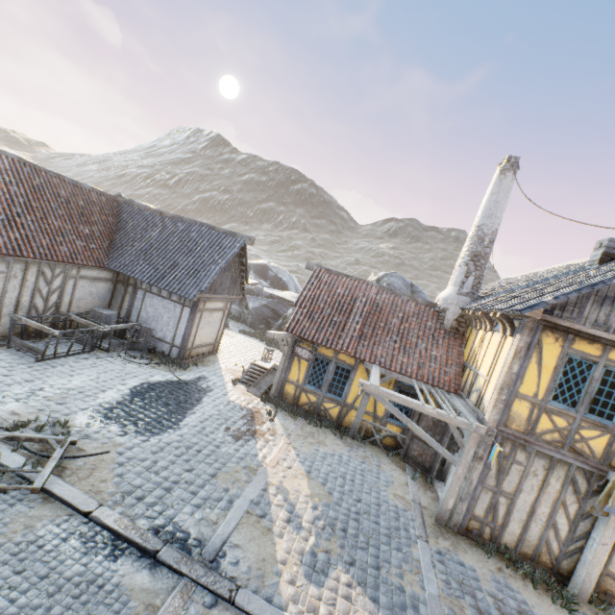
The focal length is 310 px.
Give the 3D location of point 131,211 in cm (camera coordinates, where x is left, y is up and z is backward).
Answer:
(865, 469, -1509)

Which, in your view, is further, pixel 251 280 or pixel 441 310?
pixel 251 280

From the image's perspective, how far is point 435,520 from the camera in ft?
26.9

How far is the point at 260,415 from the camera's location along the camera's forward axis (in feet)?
35.8

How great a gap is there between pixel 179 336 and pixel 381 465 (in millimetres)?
9343

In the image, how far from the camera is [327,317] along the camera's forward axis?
1237cm

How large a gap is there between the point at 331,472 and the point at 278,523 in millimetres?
2741

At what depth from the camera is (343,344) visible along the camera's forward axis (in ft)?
37.6

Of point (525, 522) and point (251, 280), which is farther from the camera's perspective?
point (251, 280)

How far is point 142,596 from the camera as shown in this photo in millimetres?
4473

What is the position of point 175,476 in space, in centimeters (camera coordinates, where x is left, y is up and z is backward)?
(296, -377, -688)

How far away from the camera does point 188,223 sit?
14.5 m

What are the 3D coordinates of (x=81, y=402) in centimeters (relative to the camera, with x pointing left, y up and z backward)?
(617, -258, -839)

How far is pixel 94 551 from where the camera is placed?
4.86 meters

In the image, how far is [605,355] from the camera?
7.22 m

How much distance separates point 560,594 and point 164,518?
8837 mm

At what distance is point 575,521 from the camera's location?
743cm

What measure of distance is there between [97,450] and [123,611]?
3577mm

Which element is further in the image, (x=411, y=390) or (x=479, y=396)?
(x=411, y=390)

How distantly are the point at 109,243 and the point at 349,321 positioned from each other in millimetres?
11037

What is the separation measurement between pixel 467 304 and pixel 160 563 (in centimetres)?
1181

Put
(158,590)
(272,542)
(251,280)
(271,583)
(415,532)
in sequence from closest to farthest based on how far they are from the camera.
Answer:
(158,590)
(271,583)
(272,542)
(415,532)
(251,280)

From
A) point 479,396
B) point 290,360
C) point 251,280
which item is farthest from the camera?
point 251,280
